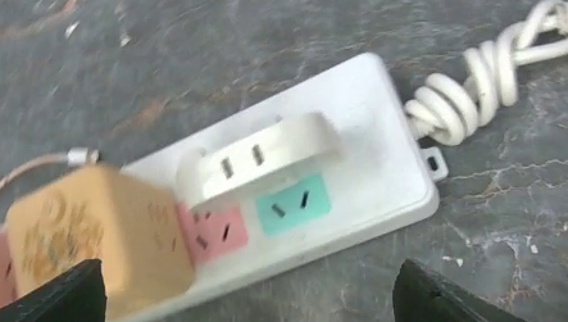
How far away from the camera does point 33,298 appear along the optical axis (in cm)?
10.9

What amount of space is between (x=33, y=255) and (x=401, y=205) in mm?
157

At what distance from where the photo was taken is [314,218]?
0.249 m

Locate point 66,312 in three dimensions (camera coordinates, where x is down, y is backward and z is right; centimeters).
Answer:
(3.2, -11.2, -4.6)

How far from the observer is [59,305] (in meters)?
0.109

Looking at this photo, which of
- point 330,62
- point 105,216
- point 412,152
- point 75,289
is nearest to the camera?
point 75,289

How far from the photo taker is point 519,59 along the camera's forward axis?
24.7 centimetres

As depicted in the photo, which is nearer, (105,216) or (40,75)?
(105,216)

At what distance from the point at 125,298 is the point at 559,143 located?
200mm

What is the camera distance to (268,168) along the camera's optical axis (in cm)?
20.4

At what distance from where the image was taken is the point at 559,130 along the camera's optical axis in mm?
255

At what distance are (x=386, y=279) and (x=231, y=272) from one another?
0.074 meters

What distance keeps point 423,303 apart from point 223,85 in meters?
0.224

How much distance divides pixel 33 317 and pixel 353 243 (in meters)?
0.180

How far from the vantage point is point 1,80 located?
387 mm

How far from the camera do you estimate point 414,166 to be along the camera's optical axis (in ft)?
0.790

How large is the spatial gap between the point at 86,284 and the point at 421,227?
177 mm

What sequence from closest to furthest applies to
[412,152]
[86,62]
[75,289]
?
[75,289]
[412,152]
[86,62]

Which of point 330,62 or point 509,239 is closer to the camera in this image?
point 509,239

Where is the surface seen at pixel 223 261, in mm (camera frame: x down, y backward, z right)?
(48, -259, -29)

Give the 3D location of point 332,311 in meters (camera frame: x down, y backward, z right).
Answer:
(0.073, -0.266, 0.024)

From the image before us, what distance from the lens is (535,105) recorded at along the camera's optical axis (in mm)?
262
